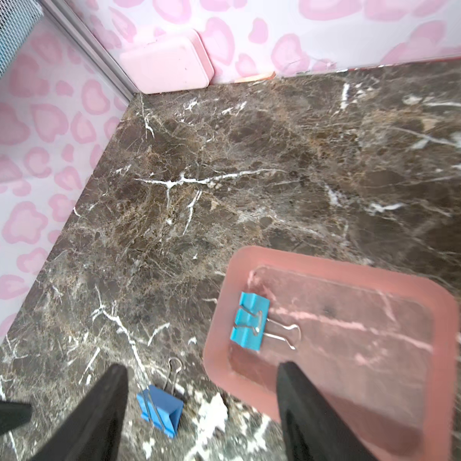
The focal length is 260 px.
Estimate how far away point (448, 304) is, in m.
0.211
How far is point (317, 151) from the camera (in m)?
0.322
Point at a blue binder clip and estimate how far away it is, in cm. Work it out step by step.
Position in the image: (161, 407)
Endpoints: (136, 398), (175, 397)
Span in the image = √((175 - 136)² + (398 - 397)²) = 39 px
Physical span ≈ 4.5 cm
Depth = focal length · physical span / span in the image = 260 · 4.5 / 39 = 30.0 cm
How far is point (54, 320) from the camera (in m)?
0.472
